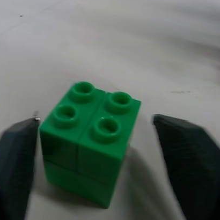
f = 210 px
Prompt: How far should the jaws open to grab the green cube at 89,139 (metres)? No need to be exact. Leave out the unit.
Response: 0.03

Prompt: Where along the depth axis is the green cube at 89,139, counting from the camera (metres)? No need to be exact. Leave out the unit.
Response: 0.08

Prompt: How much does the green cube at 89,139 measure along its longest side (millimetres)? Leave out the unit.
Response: 50

